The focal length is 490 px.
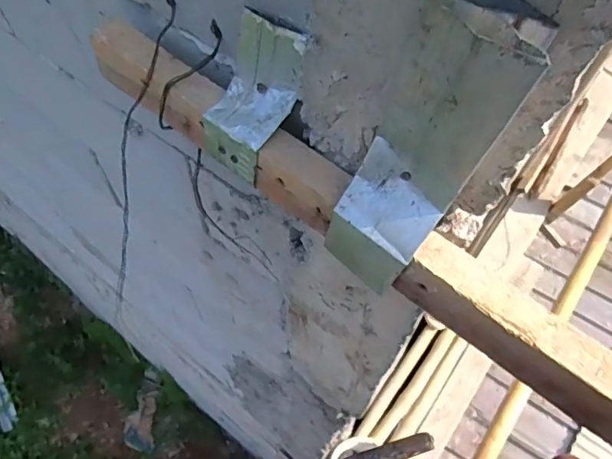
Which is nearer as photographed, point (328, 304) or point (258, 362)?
point (328, 304)

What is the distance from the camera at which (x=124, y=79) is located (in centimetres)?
45.7

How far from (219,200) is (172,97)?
235mm

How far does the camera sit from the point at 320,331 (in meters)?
0.712

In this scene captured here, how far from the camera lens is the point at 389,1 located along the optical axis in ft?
0.894

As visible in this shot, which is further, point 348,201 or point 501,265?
point 501,265

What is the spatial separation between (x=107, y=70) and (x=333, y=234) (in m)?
0.271

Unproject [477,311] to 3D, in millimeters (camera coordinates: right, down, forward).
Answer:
(123, 58, 352)

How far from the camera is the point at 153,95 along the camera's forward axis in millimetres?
448

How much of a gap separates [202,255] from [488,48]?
73.4cm

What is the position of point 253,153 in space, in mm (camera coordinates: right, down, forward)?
(-43, -62, 399)

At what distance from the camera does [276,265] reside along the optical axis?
0.670 meters

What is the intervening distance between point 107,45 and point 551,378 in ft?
1.492

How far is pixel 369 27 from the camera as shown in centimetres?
29.3

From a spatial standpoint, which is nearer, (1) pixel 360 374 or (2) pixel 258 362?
(1) pixel 360 374

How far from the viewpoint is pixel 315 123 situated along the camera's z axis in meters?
0.379

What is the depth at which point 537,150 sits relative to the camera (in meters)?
2.663

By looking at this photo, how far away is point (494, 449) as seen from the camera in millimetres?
1289

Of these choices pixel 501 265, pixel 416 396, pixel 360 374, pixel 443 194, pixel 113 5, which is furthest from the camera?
pixel 501 265

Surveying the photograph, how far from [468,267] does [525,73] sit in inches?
6.75

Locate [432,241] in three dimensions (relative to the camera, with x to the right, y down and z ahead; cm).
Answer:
(9.5, 0.9, 37.0)

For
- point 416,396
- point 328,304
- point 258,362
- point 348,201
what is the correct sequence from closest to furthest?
point 348,201, point 328,304, point 258,362, point 416,396

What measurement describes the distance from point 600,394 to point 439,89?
0.231 meters
